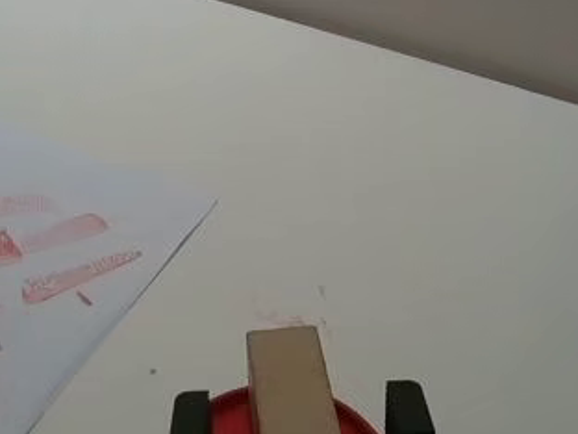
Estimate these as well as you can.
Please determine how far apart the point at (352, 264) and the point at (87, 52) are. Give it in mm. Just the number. 179
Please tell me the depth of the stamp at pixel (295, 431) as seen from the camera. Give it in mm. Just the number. 151
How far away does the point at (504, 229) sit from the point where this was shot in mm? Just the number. 285
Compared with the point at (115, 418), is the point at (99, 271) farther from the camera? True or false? true
